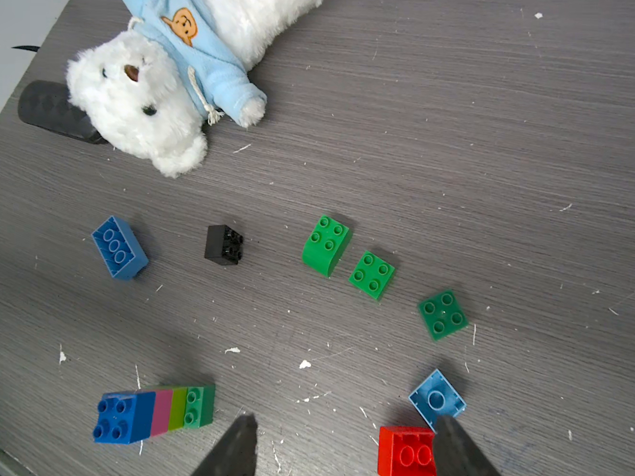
> To get my fingers lined up with the blue brick seen at column 113, row 237, which way and how far do I move sideways in centimeters?
26.4 centimeters to the left
> To get my fingers lined up with the blue square seen at column 436, row 399, which way and how far do I move sideways in centimeters?
6.5 centimeters to the right
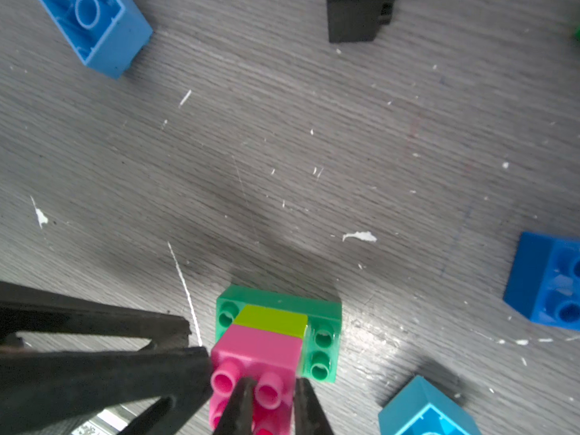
> To get my fingers lined up with the pink brick seen at column 259, row 354, which way and how far do I move sideways in centimeters?
0.8 centimeters to the left
> To get my fingers lined up with the blue square brick seen at column 578, row 286, which way and how far do I move sideways in centimeters?
11.0 centimeters to the right
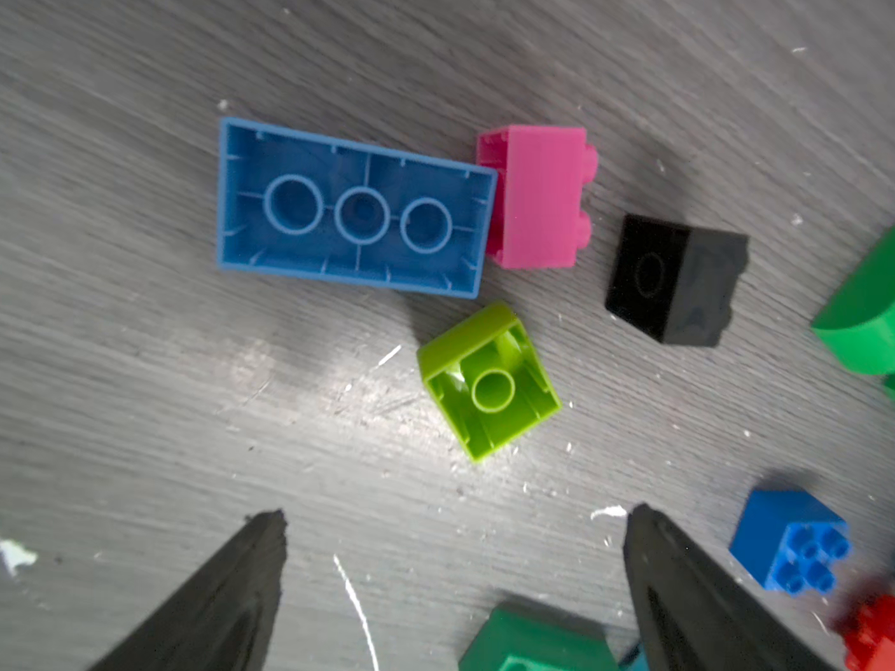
> To get my fingers lined up with the small blue brick seen at column 789, row 542, which way and how far do I move sideways in centimeters?
13.8 centimeters to the right
> To get my fingers lined up with the green brick seen at column 484, row 375, which way and how far do I move sideways in centimeters?
1.0 centimeters to the right
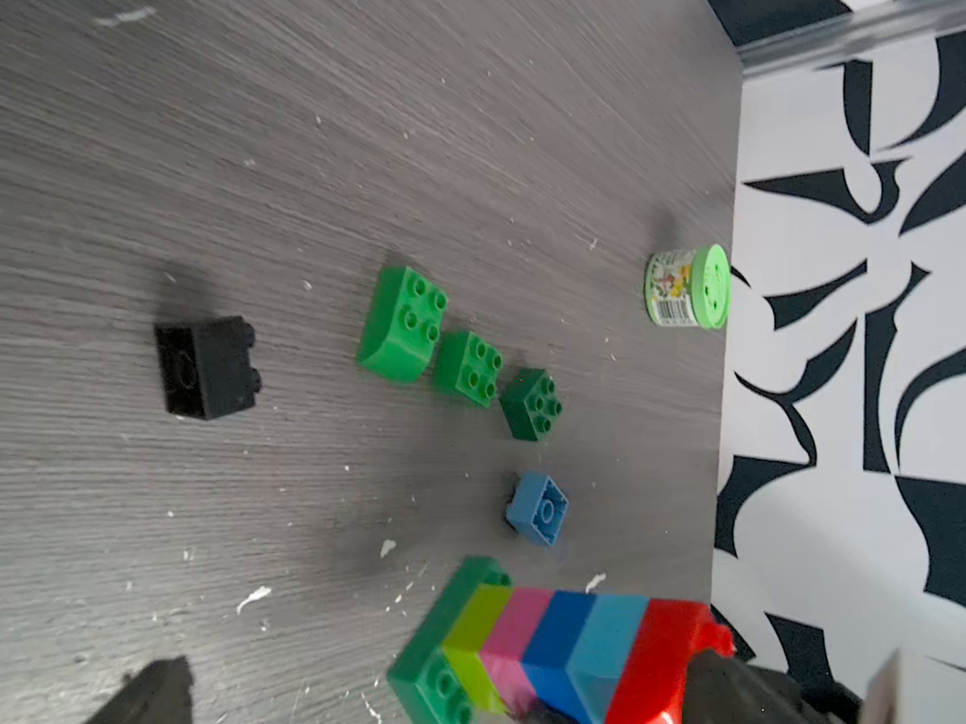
> To get my fingers lined up with the small blue brick seen at column 536, row 506, which way and how far do I move sideways in centimeters?
6.5 centimeters to the right
